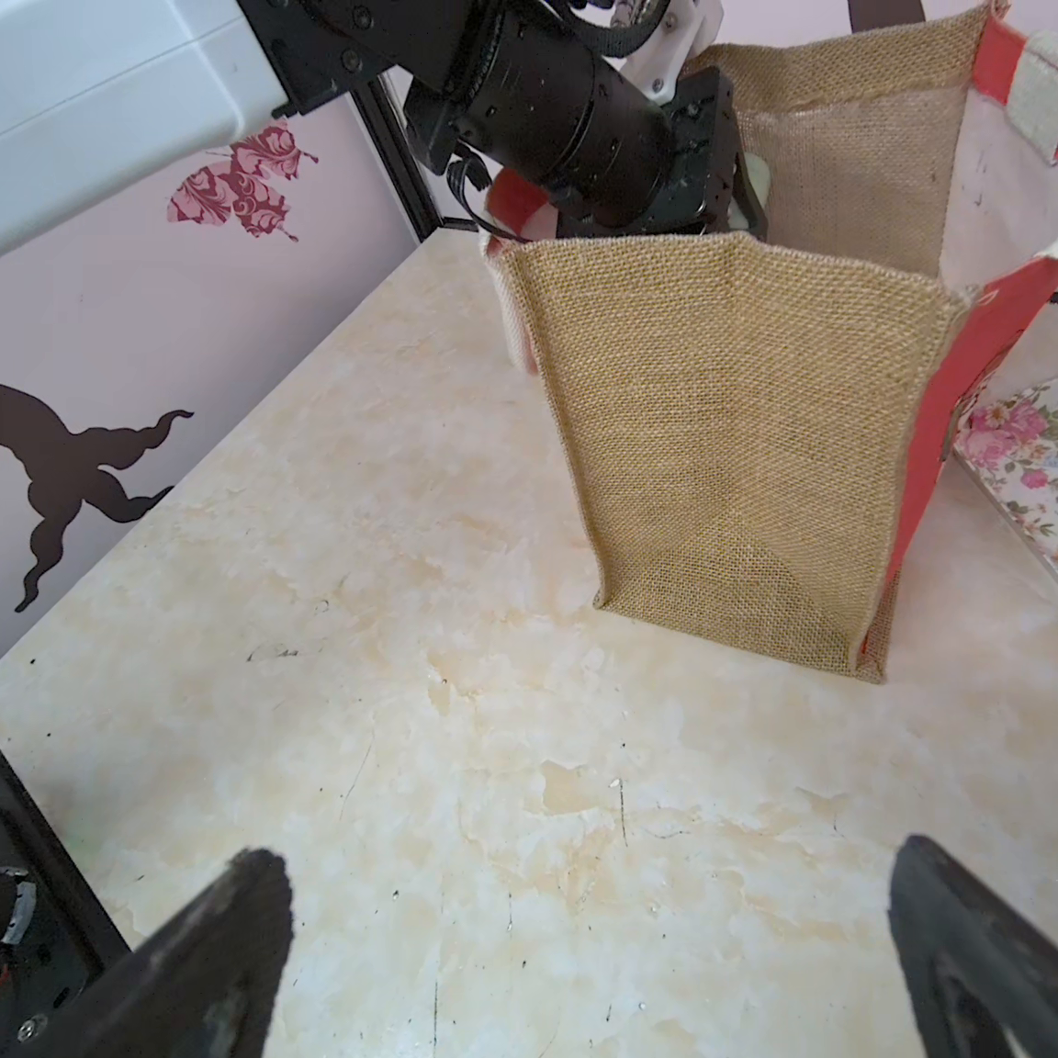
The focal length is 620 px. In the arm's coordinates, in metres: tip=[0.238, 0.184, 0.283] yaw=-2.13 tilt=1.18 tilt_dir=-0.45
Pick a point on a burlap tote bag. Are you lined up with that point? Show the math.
Burlap tote bag: at (761, 377)
Where the gripper would land if it went straight down: (735, 1029)
Offset right in the picture ≈ 0.054 m
Offset up in the picture ≈ 0.194 m
Picture right, in the arm's axes = (cos(yaw), sin(yaw)) = (cos(-2.13), sin(-2.13)) = (-0.531, -0.848)
Picture up, in the arm's axes = (-sin(yaw), cos(yaw)) = (0.848, -0.531)
Move = offset right · picture right + offset up · picture up = 0.054 · (-0.531, -0.848) + 0.194 · (0.848, -0.531) = (0.136, -0.149) m
Target = tip + move = (0.238, 0.184) + (0.136, -0.149) = (0.374, 0.035) m
Length of the move = √(0.136² + (-0.149)²) = 0.202 m
Lined up (within 0.02 m)? 0.202 ≥ 0.02, so no
